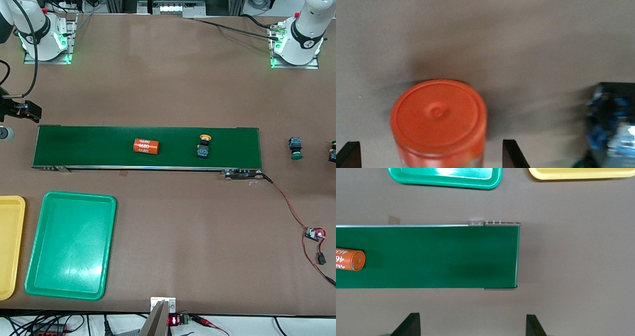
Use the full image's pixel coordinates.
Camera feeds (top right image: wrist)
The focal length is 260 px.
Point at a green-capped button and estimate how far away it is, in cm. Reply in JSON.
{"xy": [624, 130], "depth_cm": 12.1}
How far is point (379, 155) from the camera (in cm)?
18.2
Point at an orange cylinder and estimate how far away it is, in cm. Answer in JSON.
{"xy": [438, 140], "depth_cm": 11.2}
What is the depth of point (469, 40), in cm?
12.4
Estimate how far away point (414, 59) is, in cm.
13.2
